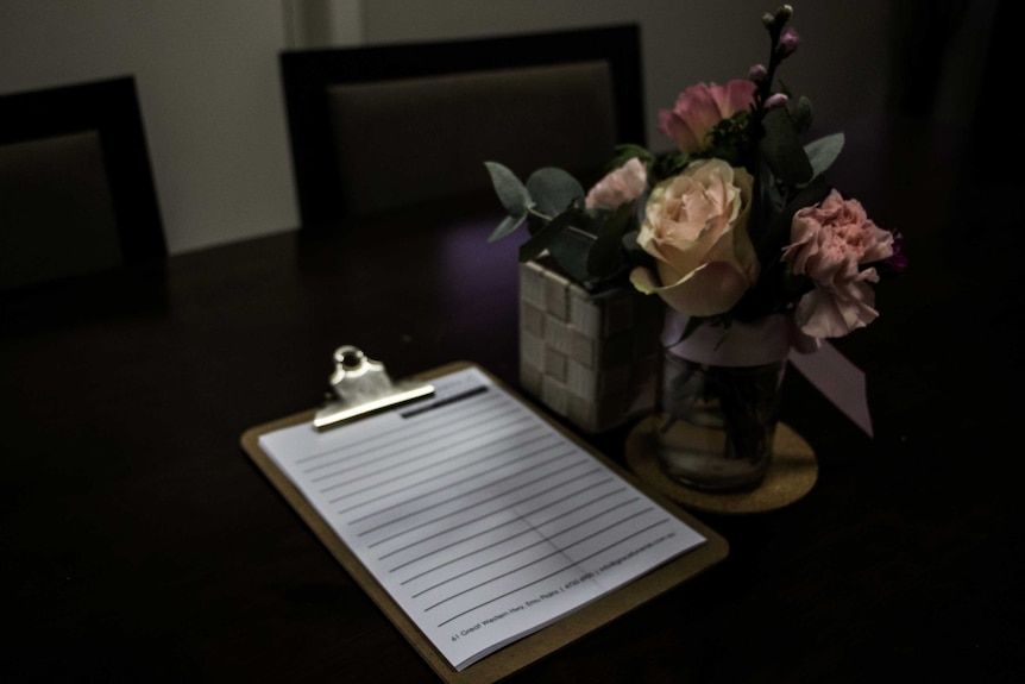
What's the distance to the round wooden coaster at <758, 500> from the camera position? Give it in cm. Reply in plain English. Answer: It's roughly 83 centimetres from the lens.
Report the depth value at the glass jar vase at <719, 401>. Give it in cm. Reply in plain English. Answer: The depth is 82 centimetres.
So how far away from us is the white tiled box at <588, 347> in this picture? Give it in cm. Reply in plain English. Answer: It's about 86 centimetres away.
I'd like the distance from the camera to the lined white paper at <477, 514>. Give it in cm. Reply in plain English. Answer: That's 82 centimetres.
